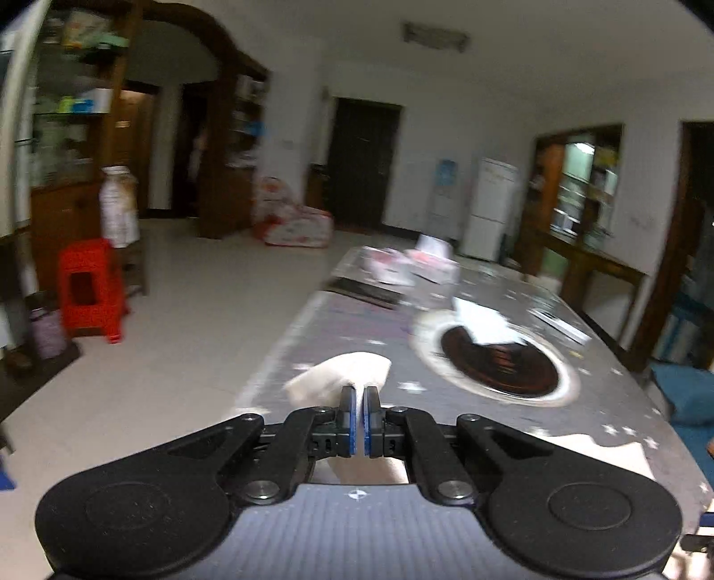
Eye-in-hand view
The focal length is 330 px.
> From the camera's point of view, is the point at (x=598, y=300) or the point at (x=487, y=187) farther away?
the point at (x=487, y=187)
> Which has the lower depth value, the point at (x=466, y=229) or the point at (x=354, y=261)?
the point at (x=354, y=261)
> How far off is the point at (x=147, y=211) from whoever took this picture?
around 399 centimetres
